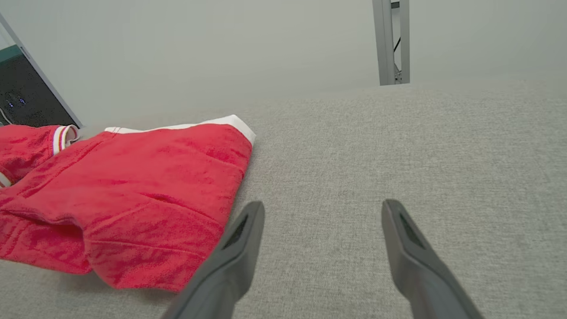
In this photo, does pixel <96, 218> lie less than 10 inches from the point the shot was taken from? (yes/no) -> Yes
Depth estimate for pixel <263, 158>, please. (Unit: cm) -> Around 27.8 centimetres
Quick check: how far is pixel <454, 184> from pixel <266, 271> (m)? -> Around 0.136 metres
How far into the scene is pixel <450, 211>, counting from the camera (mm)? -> Around 167 millimetres
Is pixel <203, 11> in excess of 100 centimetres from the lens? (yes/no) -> No
